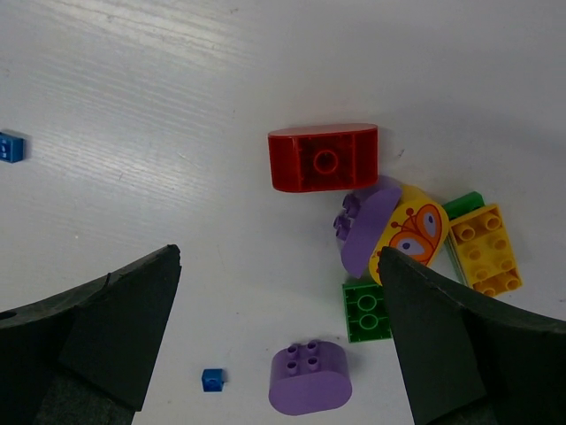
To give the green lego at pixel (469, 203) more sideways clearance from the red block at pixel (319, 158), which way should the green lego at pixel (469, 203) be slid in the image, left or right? Right
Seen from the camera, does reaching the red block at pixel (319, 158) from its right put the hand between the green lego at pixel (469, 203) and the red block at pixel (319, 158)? Yes
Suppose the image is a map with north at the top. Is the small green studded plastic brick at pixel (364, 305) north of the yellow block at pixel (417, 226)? No
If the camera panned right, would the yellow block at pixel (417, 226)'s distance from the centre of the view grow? No
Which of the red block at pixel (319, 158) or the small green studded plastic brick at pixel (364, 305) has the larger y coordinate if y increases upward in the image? The red block
